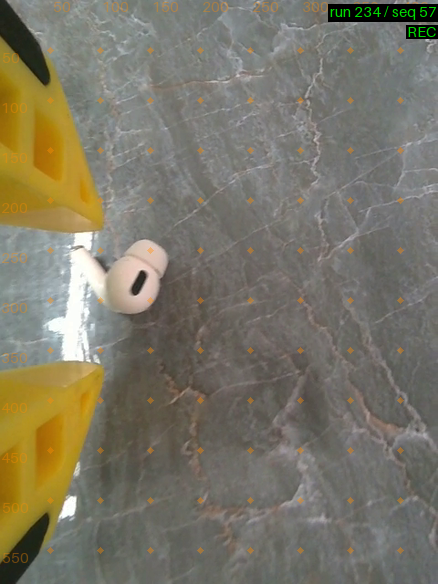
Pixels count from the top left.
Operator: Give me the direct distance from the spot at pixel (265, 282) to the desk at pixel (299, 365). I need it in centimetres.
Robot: 2.6
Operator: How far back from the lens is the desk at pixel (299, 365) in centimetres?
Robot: 9.7
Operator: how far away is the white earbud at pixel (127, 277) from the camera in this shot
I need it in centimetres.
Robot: 9.7
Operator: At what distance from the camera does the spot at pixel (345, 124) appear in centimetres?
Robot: 11.3
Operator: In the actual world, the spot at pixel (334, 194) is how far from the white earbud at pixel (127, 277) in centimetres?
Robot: 6.6
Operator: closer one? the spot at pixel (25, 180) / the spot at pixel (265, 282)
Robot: spot at pixel (25, 180)
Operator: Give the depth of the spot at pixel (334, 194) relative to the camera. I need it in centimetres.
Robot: 10.8
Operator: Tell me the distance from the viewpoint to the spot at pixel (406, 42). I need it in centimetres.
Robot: 11.7
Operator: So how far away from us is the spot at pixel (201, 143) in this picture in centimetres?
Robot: 12.0
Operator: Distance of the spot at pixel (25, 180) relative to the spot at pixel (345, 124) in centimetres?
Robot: 9.8
